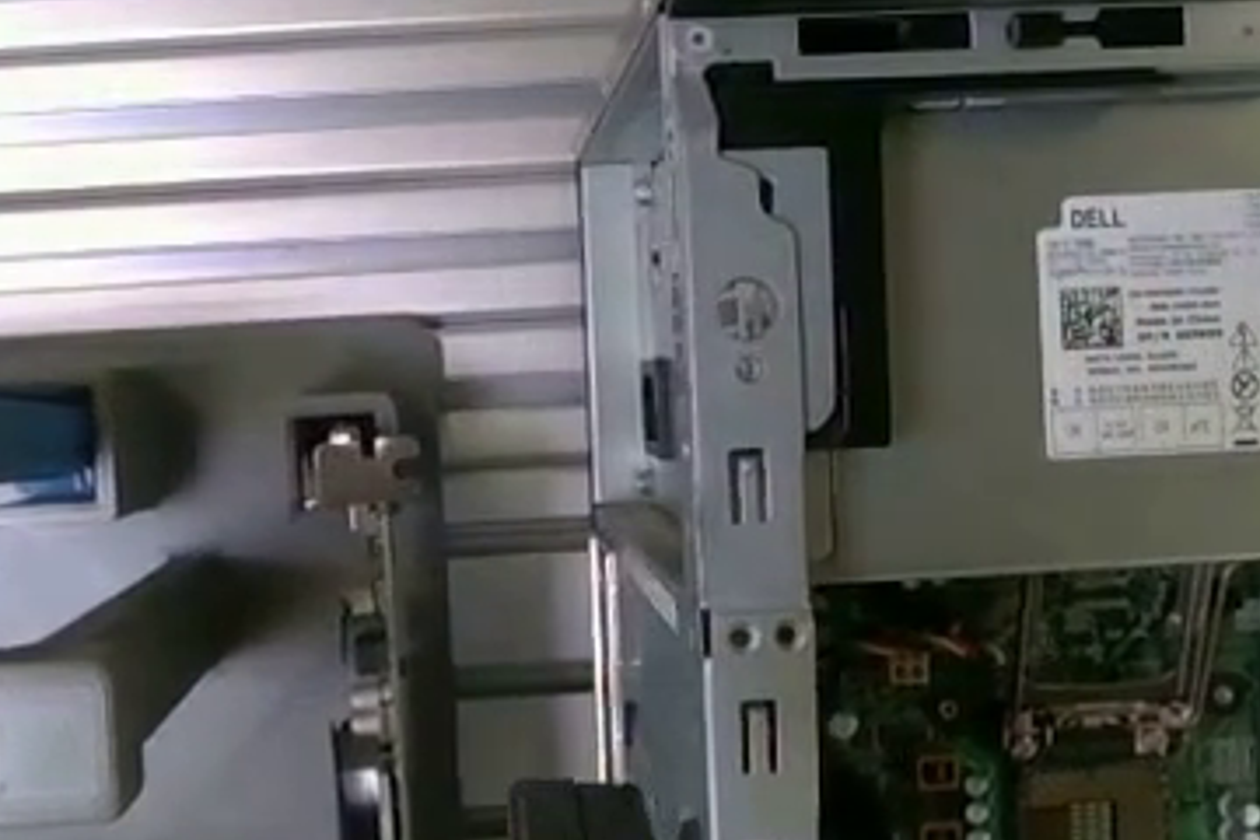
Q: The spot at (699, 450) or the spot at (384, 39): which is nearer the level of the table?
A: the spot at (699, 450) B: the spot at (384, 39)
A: B
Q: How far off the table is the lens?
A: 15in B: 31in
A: A
